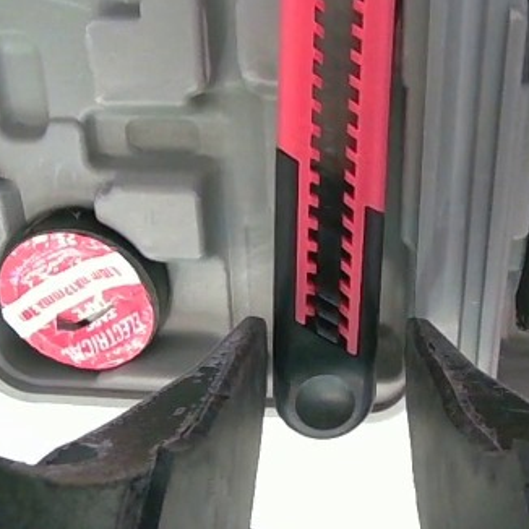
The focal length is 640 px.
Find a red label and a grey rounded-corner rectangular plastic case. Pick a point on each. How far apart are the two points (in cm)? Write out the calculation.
Red label: pixel (75, 301), depth ~ 16.8 cm
Grey rounded-corner rectangular plastic case: pixel (83, 12), depth ~ 14.7 cm
Offset across the image ~ 7.0 cm
Depth offset = 16.8 - 14.7 = 2.1 cm
Straight-line distance = sqrt(offset across the image**2 + depth offset**2) = sqrt(7.0**2 + 2.1**2) = 7.3 cm
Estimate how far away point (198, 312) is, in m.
0.18
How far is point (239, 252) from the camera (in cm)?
17.1
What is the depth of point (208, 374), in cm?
10.5
